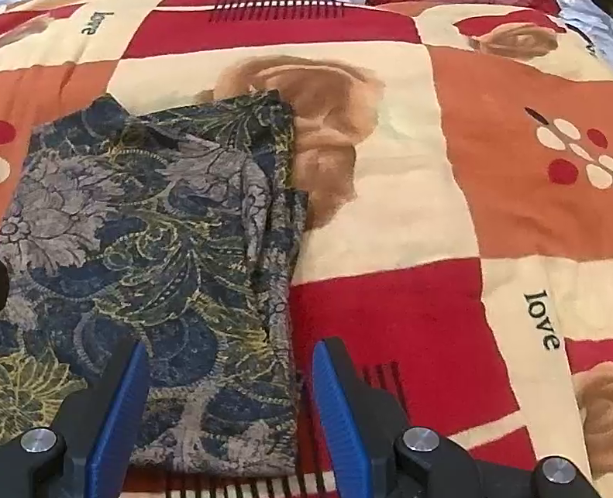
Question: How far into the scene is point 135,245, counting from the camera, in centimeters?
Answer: Roughly 29.5 centimeters.

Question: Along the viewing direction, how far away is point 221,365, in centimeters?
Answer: 25.4 centimeters from the camera.

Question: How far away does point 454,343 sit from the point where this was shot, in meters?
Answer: It's about 0.309 meters away.

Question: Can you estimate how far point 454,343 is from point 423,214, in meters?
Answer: ~0.105 meters

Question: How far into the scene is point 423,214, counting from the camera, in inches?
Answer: Around 14.3 inches.

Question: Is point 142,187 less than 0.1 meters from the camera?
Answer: no

